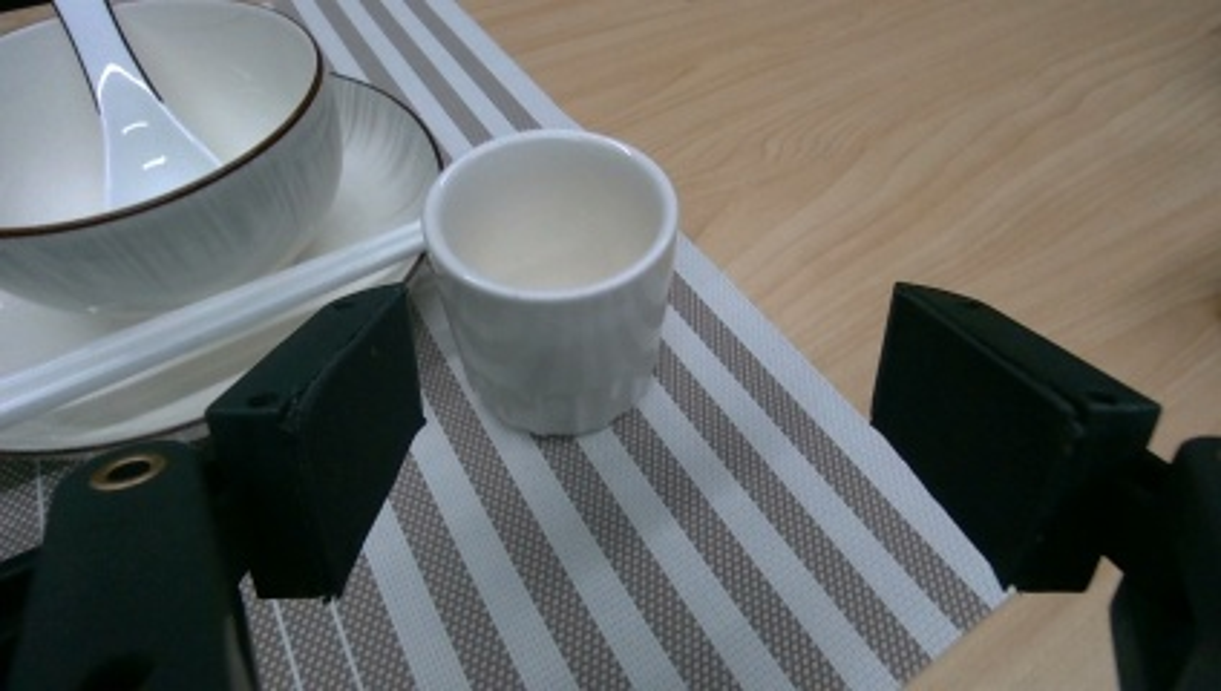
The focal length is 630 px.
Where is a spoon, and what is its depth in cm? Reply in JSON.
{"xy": [159, 156], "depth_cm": 20.4}
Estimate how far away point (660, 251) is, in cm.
14.8
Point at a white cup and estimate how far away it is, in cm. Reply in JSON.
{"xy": [554, 205], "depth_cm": 18.7}
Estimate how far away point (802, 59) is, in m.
0.333
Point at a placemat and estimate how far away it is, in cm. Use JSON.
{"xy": [706, 548], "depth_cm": 17.4}
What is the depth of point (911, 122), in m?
0.299
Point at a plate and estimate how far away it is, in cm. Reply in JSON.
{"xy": [151, 407], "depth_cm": 18.9}
